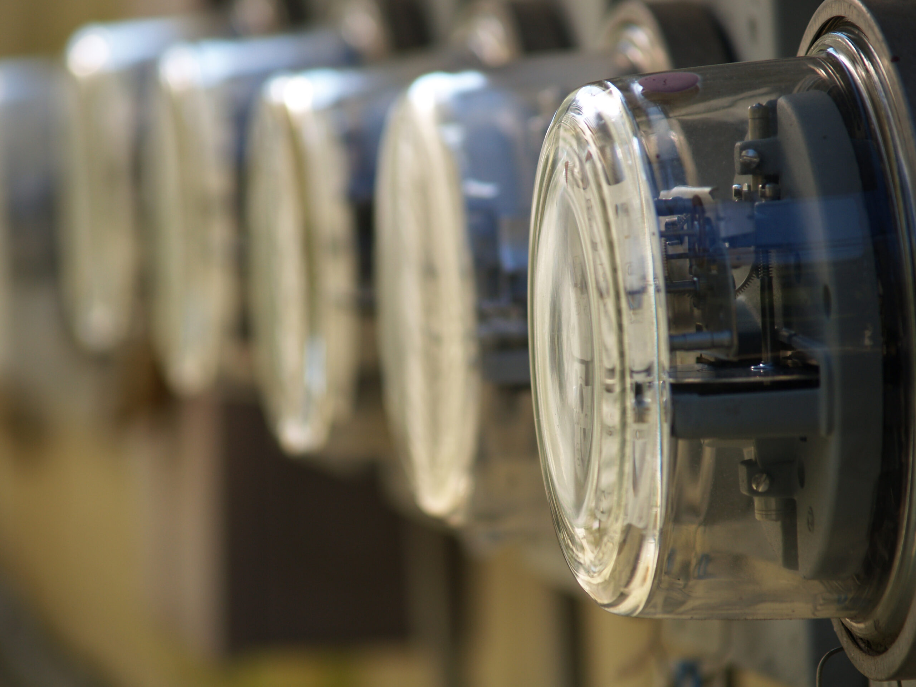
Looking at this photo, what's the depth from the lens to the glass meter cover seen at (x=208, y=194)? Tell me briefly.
Looks like 822 mm.
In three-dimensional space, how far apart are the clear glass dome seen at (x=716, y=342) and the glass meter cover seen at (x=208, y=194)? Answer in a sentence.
It's about 376 mm.
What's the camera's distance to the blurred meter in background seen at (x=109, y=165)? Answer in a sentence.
The camera is 966 mm from the blurred meter in background seen at (x=109, y=165).
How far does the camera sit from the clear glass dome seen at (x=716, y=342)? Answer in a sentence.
It's about 498 mm away.
